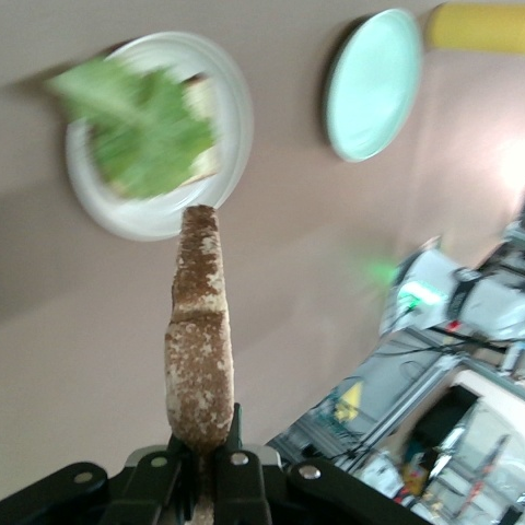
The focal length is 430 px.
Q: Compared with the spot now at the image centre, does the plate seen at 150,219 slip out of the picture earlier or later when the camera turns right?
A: Earlier
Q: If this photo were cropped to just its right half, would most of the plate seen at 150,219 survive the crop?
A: No
